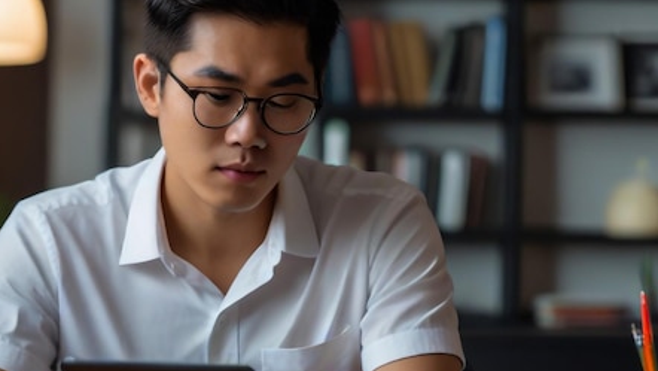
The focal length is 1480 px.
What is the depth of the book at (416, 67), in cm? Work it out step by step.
Edges: (412, 21), (424, 104)
True span ≈ 27.7 cm
Apparent span = √((424 - 412)² + (104 - 21)²) = 84 px
Distance = focal length · true span / apparent span = 1480 · 27.7 / 84 = 488.0 cm
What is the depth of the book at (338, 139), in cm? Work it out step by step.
Edges: (336, 118), (336, 165)
True span ≈ 15.2 cm
Apparent span = 165 - 118 = 47 px
Distance = focal length · true span / apparent span = 1480 · 15.2 / 47 = 478.6 cm
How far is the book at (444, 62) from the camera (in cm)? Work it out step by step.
Edges: (453, 28), (435, 105)
True span ≈ 25.9 cm
Apparent span = √((453 - 435)² + (105 - 28)²) = 79 px
Distance = focal length · true span / apparent span = 1480 · 25.9 / 79 = 485.2 cm
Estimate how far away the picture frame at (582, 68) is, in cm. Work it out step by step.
Edges: (531, 80), (622, 80)
True span ≈ 30.6 cm
Apparent span = 622 - 531 = 91 px
Distance = focal length · true span / apparent span = 1480 · 30.6 / 91 = 497.7 cm
